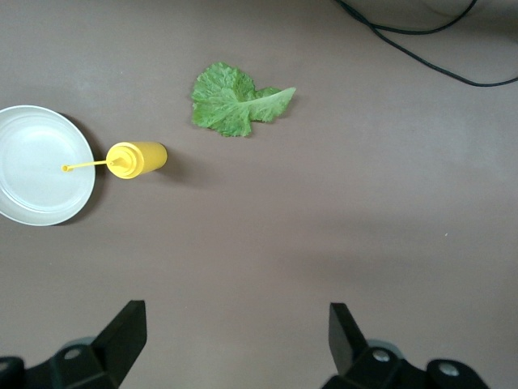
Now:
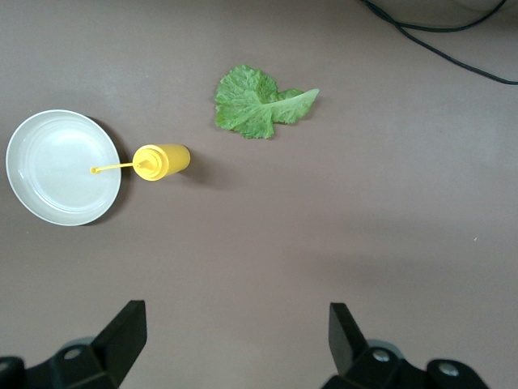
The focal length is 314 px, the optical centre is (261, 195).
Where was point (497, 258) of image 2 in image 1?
[466, 253]
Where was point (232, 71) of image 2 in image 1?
[209, 69]
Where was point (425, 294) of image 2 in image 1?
[399, 289]
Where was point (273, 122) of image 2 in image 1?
[251, 120]
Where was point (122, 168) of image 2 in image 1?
[96, 166]
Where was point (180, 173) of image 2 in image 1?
[156, 171]
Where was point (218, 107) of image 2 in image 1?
[195, 104]
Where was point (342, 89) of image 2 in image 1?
[319, 88]
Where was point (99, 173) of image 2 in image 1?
[72, 171]
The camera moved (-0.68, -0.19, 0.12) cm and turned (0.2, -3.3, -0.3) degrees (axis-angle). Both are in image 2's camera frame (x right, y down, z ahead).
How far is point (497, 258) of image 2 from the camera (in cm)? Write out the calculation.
In image 1: (466, 253)
Lens distortion: small
Without the rotation = (466, 253) rotated by (-0.2, 3.3, 0.3) degrees = (493, 258)
Shift in x = 493 − 497 = -4 px, too small to triangulate
Depth by eye ≈ 57.1 cm
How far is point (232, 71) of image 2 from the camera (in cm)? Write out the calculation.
In image 1: (209, 69)
Lens distortion: small
Without the rotation = (209, 69) rotated by (-0.2, 3.3, 0.3) degrees = (228, 71)
Shift in x = 228 − 232 = -4 px, too small to triangulate
Depth by eye ≈ 52.0 cm
